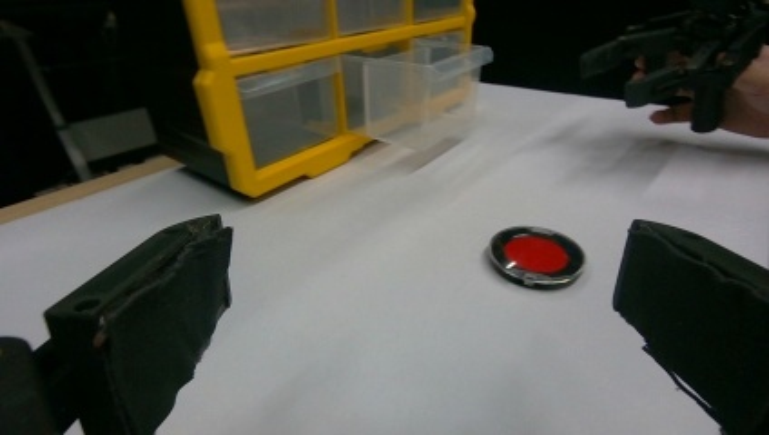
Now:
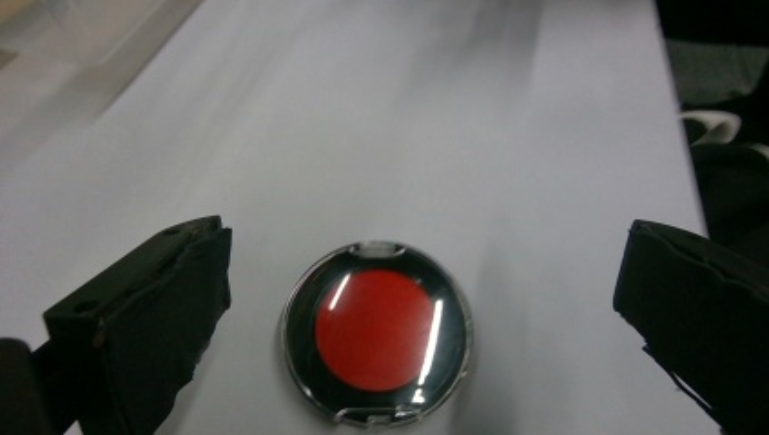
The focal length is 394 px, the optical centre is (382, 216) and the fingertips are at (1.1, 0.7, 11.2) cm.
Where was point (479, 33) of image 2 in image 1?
[623, 160]
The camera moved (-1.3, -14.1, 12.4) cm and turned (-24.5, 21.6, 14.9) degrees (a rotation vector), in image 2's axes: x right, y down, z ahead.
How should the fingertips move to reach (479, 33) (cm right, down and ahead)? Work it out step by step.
In image 1: (623, 160)
Lens distortion: small
With the camera's turn undone = (623, 160) rotated by (24.5, -21.6, -14.9) degrees = (431, -60)
Parallax in y = -60 - 33 = -93 px
Pixels from centre = -60 - 216 = -276 px
Depth = (focal length * move down - pixels from centre * move ahead) / parallax = (394 * (-14.1) - (-276) * 12.4) / (-93) = (-5555.4 - (-3422.4)) / (-93) = -2133 / (-93) = 22.9 cm
Right of the camera = (x - centre x) * depth / focal length = (479 - 382) * 22.9 / 394 = 5.6 cm
Down from the camera = (y - centre y) * depth / focal length = (33 - 216) * 22.9 / 394 = -10.6 cm
From the fingertips = (right, down, depth) - fingertips = (5.6, -10.6, 22.9) - (1.1, 0.7, 11.2) = (4.5, -11.3, 11.7) cm
Is that point where the fingertips would close? no
